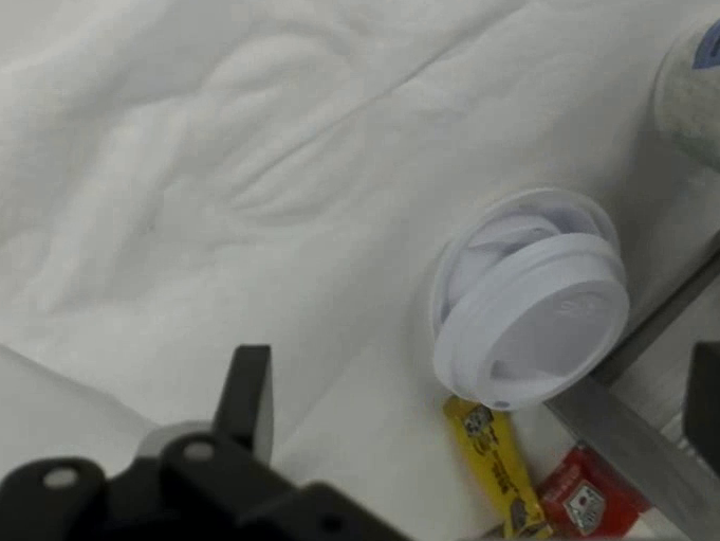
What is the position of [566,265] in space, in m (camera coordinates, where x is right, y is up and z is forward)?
(0.078, 0.002, 0.298)

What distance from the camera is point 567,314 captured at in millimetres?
303

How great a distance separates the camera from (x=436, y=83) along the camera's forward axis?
284 millimetres

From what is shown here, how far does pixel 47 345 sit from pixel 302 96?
12.5cm

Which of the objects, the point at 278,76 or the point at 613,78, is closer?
the point at 278,76

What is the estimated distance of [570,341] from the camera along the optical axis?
313 mm

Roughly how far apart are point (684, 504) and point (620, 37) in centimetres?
18.2

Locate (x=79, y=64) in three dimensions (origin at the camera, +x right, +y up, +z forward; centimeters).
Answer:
(-8.6, 6.3, 23.6)

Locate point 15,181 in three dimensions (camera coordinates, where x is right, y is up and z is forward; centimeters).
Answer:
(-11.0, 2.8, 24.4)

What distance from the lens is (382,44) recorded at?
10.59 inches

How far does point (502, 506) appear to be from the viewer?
376 millimetres

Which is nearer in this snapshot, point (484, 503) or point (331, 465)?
point (331, 465)

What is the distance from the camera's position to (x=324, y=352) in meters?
0.32

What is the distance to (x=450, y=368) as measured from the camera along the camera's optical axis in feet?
1.06

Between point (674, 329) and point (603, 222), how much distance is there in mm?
70

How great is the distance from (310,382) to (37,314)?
0.364ft

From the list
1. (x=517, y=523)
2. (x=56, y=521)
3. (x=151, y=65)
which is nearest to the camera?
(x=56, y=521)

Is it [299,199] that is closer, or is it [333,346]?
[299,199]

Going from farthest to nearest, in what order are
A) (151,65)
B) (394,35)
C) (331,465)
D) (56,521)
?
(331,465) > (394,35) > (151,65) > (56,521)

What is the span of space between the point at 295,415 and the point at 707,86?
207mm

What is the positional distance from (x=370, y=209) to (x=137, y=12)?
0.11 metres

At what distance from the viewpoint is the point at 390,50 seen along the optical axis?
0.889 ft

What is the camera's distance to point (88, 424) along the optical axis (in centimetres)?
29.0
